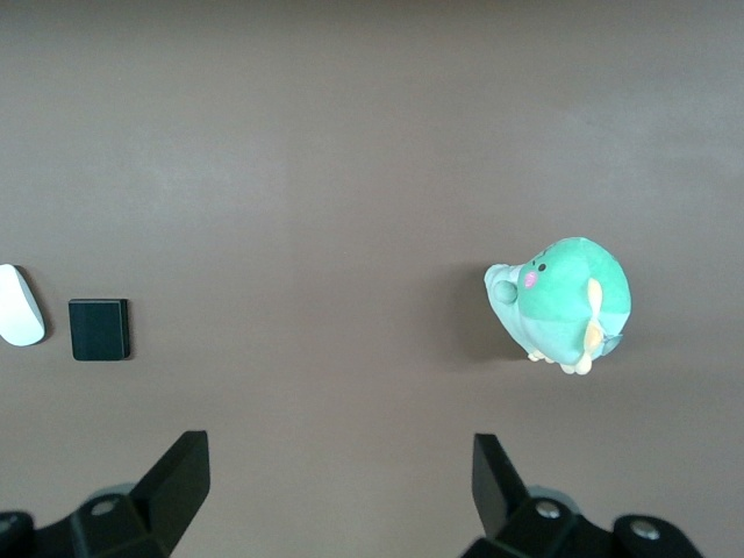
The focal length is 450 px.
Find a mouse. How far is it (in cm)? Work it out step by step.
Location: (18, 305)
Endpoints: (22, 276), (22, 345)
Size in the image = 345 - 276 = 69 px
Physical size: about 9.7 cm
Distance = focal length * physical size / size in the image = 450 * 9.7 / 69 = 63.3 cm
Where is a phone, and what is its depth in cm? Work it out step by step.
Location: (100, 329)
Endpoints: (99, 299), (99, 360)
Size in the image = 360 - 299 = 61 px
Physical size: about 8.5 cm
Distance = focal length * physical size / size in the image = 450 * 8.5 / 61 = 62.7 cm
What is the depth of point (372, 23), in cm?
56.4
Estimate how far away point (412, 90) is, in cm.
57.0
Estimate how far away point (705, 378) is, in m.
0.59
